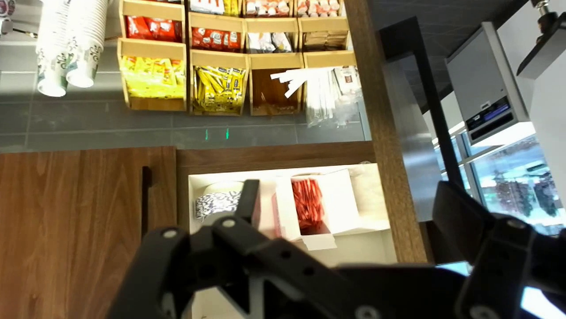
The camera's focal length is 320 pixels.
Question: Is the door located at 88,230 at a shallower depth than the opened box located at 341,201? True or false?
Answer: True.

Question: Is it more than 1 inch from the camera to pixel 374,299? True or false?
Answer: True.

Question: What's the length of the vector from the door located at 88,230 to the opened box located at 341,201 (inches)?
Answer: 19.6 inches.

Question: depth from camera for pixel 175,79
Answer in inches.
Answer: 35.7 inches.

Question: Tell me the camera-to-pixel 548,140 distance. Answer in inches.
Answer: 55.6 inches.

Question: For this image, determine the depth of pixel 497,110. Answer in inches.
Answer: 63.9 inches.

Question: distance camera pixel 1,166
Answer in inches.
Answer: 23.5 inches.

